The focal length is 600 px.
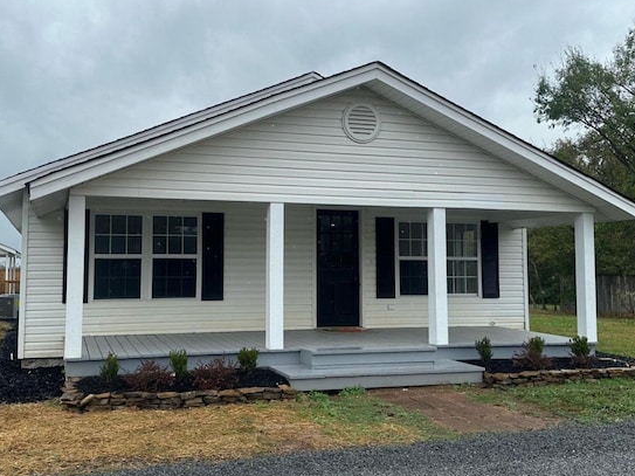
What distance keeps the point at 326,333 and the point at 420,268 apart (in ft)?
8.25

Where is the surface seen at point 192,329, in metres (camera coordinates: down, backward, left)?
(1.50, -9.82, 2.06)

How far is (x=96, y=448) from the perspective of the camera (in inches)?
193

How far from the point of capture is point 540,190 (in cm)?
955

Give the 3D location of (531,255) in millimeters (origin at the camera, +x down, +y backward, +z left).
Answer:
(812, -28373, -9964)

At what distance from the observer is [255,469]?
440cm

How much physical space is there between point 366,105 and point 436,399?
4183 mm

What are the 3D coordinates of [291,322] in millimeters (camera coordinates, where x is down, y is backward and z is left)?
(1453, -10388, 447)

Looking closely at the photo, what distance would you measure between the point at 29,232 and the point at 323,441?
6.08 m

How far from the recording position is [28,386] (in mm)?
7586

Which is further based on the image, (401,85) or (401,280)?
(401,280)

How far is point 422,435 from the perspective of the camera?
5.51m

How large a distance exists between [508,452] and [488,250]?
717 cm

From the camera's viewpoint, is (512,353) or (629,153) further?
(629,153)

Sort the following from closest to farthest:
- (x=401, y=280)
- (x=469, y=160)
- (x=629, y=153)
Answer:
(x=469, y=160) < (x=401, y=280) < (x=629, y=153)

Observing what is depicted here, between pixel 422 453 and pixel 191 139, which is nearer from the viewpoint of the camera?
pixel 422 453

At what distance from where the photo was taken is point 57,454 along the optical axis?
4.74 metres

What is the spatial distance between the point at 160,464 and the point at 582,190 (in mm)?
7591

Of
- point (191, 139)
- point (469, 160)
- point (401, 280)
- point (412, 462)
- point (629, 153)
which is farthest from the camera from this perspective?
point (629, 153)

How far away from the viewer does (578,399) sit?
7161mm

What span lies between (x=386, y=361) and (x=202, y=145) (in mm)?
3813

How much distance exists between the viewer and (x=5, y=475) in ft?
13.8

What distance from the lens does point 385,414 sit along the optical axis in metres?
6.30
